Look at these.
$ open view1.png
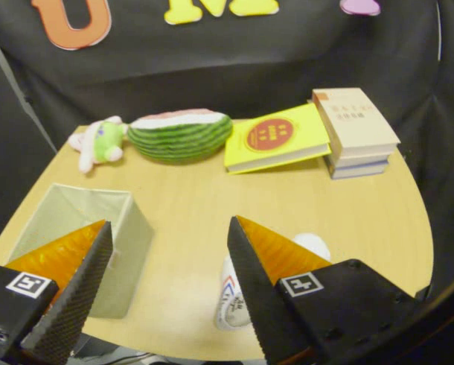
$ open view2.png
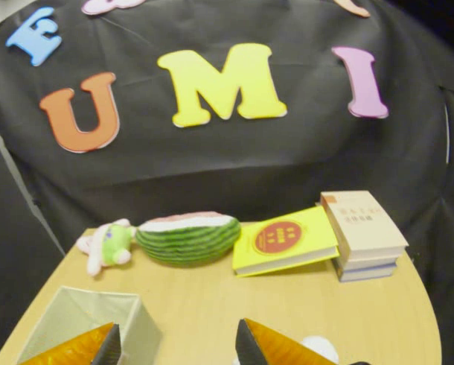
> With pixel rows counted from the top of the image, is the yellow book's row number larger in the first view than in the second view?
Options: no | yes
no
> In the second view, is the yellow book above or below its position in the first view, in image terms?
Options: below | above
below
